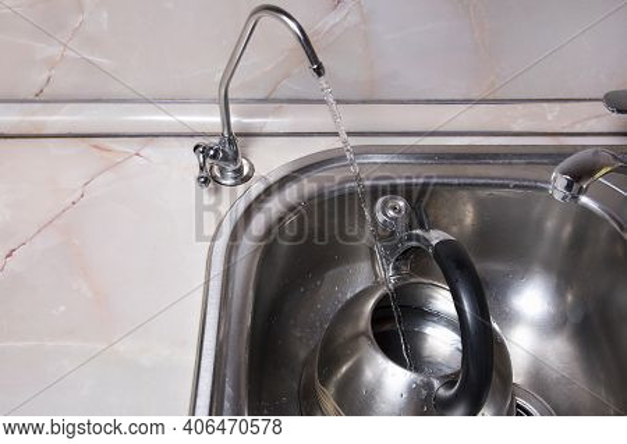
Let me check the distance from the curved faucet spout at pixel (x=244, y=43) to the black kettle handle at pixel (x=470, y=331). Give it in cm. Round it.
36

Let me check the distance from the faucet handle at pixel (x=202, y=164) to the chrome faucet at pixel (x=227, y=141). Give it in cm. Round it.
4

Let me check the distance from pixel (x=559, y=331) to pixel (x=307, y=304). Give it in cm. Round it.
30

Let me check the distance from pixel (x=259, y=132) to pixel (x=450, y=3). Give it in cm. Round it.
27

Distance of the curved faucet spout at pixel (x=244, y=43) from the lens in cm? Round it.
104

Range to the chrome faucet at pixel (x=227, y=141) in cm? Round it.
114

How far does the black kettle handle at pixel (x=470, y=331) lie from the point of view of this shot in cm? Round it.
101

